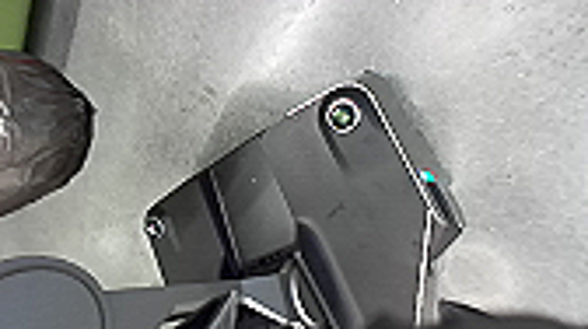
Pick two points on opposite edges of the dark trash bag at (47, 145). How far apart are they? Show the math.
Actual span ≈ 20.9 cm
Edges: (47, 64), (47, 190)
Apparent span = 190 − 64 = 126 px
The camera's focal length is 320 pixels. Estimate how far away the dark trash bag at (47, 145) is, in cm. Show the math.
Distance = focal length × actual span ÷ apparent span = 320 × 20.9 ÷ 126 = 53.1 cm
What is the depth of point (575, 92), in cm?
60.8
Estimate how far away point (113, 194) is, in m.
1.287
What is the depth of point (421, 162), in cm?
53.2
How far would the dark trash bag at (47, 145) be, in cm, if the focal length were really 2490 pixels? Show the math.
Distance = focal length × actual span ÷ apparent span = 2490 × 20.9 ÷ 126 = 413.0 cm
